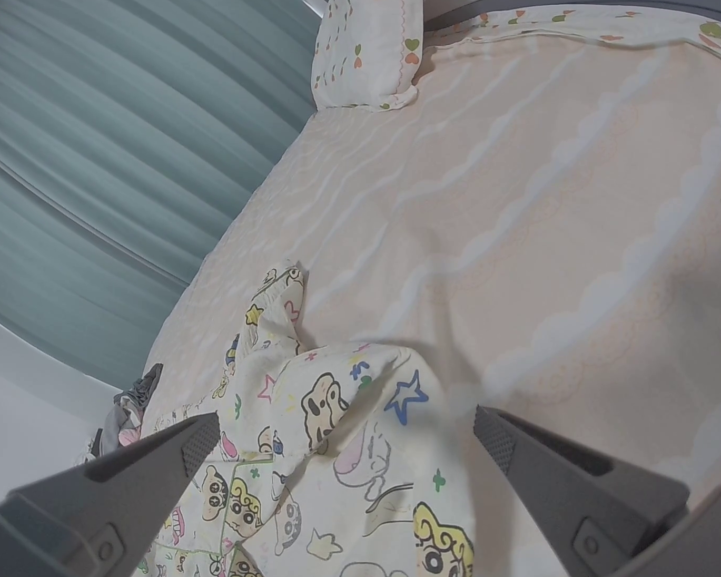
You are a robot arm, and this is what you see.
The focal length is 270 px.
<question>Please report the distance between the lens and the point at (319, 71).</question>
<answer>around 679 millimetres</answer>
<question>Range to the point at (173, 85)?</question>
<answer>around 911 millimetres</answer>
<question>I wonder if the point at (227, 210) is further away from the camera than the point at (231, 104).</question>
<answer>yes</answer>
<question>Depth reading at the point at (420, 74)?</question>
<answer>around 380 millimetres</answer>
